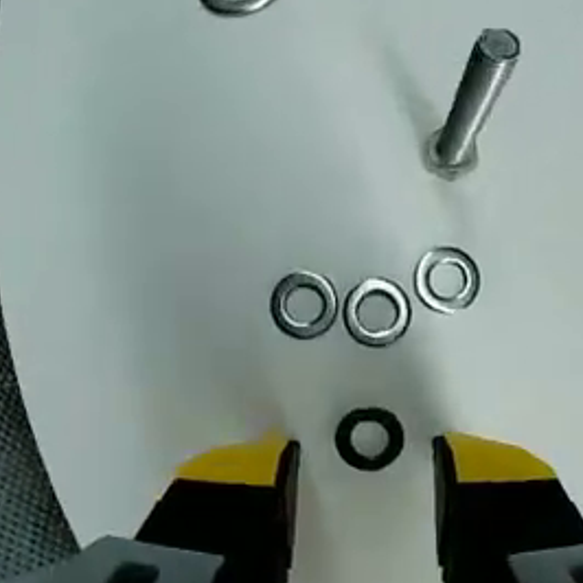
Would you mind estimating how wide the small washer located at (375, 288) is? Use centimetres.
Looks like 1.9 cm.
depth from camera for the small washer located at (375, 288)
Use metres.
It's roughly 0.137 m from the lens.
